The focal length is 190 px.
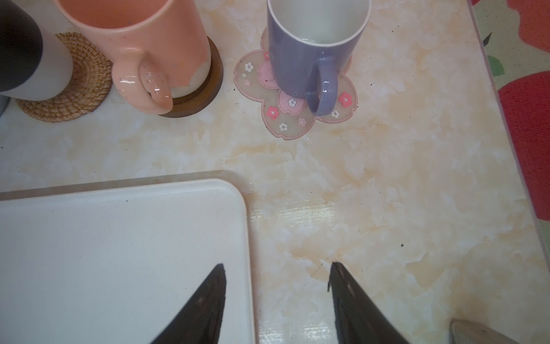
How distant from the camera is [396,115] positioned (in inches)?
9.40

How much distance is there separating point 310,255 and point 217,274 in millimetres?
137

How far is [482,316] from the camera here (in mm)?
197

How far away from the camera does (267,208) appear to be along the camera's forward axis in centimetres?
21.0

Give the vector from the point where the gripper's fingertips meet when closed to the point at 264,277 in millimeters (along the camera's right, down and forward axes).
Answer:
(-12, 53, 100)

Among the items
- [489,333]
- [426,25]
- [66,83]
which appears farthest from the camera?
[426,25]

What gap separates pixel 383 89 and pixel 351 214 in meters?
0.154

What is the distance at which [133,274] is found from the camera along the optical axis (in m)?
0.190

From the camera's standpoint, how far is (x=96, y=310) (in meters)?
0.182

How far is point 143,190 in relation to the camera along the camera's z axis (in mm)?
204

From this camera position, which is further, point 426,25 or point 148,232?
point 426,25

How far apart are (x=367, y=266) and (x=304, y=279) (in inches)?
2.67

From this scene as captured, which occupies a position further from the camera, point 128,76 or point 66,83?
point 66,83

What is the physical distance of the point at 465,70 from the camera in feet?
0.841

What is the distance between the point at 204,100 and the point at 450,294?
0.329 m

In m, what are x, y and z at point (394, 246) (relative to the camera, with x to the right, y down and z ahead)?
(0.128, 0.080, 0.207)

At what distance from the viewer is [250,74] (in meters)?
0.241

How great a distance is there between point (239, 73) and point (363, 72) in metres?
0.159

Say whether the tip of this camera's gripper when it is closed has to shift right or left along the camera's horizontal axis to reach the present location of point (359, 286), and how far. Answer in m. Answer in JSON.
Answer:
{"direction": "right", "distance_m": 0.034}

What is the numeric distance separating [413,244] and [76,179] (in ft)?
1.216

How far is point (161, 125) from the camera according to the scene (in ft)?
0.738

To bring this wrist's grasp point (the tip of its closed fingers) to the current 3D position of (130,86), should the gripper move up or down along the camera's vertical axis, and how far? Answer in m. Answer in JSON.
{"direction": "up", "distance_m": 0.103}

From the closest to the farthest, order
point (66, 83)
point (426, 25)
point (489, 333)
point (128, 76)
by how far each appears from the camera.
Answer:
point (128, 76)
point (489, 333)
point (66, 83)
point (426, 25)

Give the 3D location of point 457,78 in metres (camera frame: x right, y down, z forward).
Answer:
(0.239, -0.108, 0.253)

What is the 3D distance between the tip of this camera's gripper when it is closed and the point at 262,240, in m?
0.110

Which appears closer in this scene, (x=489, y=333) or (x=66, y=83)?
(x=489, y=333)

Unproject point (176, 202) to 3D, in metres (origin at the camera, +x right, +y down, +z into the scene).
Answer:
(-0.106, 0.035, 0.205)
